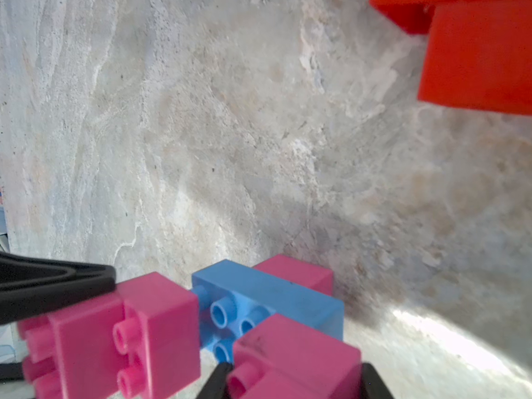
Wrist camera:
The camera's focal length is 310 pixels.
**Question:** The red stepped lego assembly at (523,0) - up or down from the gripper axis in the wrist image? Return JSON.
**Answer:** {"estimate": "up"}

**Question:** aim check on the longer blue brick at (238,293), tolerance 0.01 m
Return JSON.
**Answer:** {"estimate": false}

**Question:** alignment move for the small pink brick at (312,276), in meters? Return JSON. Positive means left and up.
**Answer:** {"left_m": -0.004, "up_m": 0.005}

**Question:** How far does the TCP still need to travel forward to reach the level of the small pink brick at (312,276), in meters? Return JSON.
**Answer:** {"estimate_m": 0.040}

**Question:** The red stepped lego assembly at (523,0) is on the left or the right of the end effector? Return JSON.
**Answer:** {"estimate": "right"}

